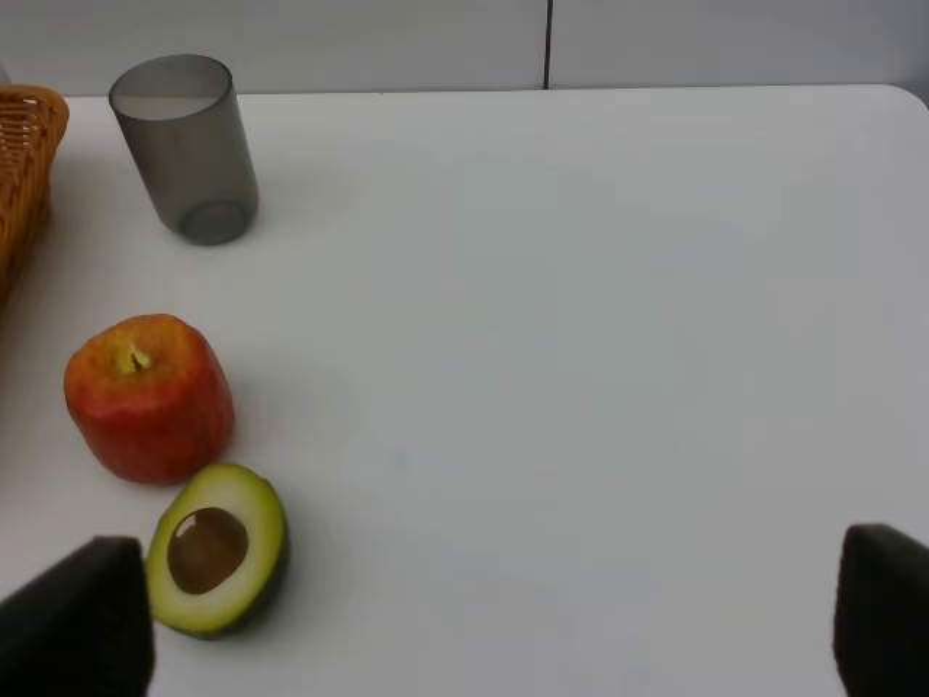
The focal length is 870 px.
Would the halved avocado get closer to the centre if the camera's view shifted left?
Yes
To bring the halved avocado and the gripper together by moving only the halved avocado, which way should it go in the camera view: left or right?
Right
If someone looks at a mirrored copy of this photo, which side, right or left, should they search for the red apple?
Right
